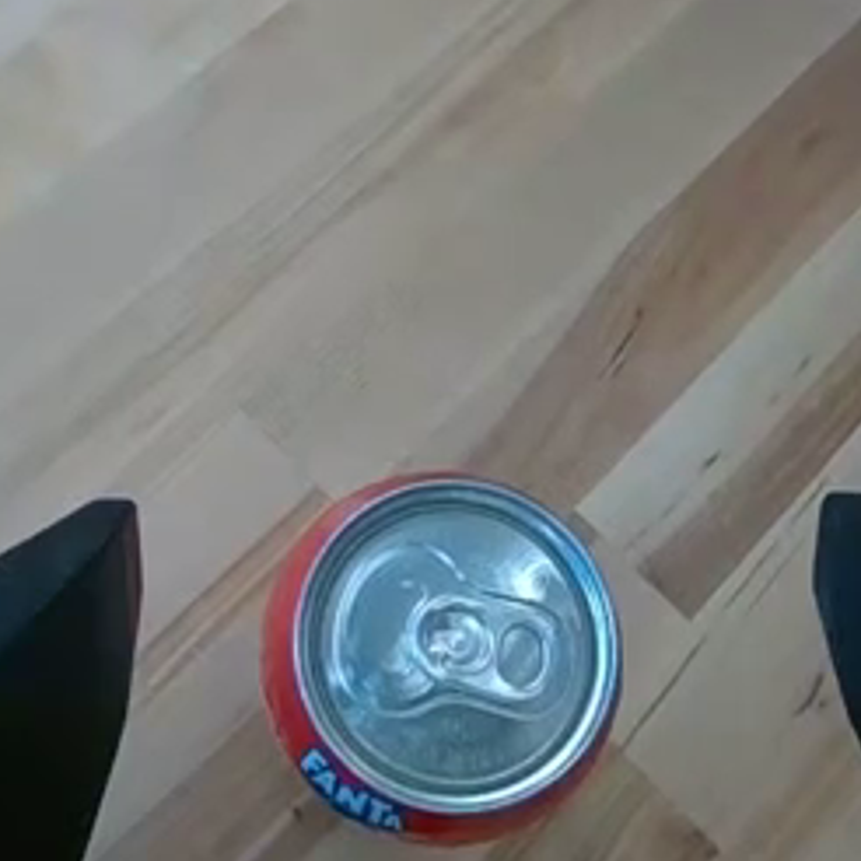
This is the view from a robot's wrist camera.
Not the length, the width: how wide is the can, in m? Roughly is fine.
approx. 0.06 metres

